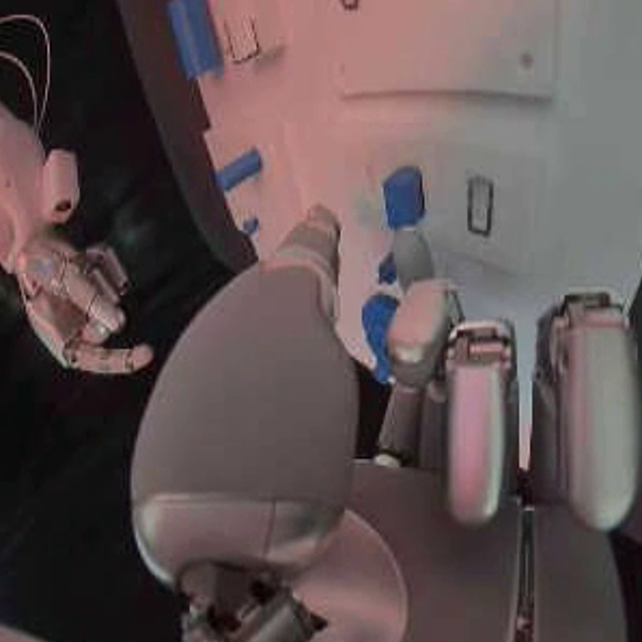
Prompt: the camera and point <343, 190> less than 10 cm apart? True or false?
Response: False.

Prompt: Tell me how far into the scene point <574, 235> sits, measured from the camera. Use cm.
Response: About 8.8 cm.

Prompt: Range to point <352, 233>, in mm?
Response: About 203 mm.

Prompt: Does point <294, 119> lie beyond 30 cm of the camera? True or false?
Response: False.

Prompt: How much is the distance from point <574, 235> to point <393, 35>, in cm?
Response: About 10.2 cm.

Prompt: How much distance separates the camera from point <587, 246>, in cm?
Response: About 8.5 cm.

